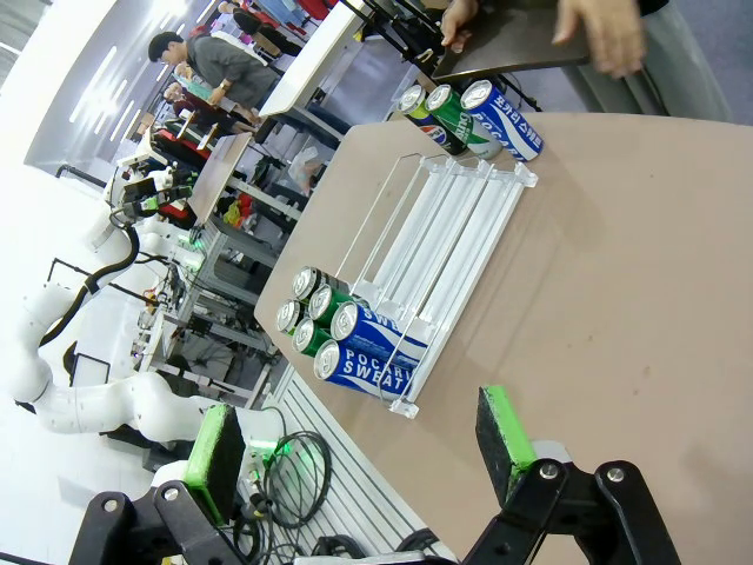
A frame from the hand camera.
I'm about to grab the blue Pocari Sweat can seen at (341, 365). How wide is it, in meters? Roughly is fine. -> 0.05
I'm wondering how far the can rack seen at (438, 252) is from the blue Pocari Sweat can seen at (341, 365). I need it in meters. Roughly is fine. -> 0.25
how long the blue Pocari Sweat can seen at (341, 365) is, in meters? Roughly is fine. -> 0.13
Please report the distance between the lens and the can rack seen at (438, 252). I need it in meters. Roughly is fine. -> 0.65
